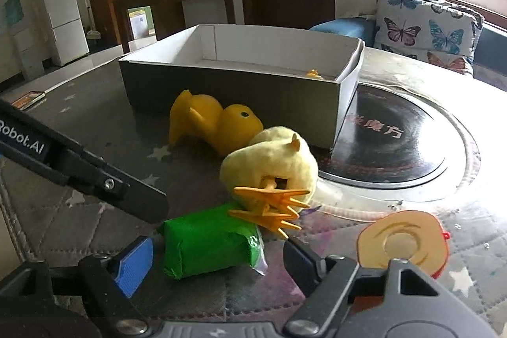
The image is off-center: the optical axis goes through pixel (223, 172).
[request] What are the camera-frame x, y, z coordinates of the yellow plush chick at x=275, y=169, in cm? The axes are x right, y down, z forward.
[reply] (3.6, -0.1, 17.7)
[request] pos of the green packet relative to cam, x right, y down, z forward, in cm
[reply] (-0.8, 4.2, 16.6)
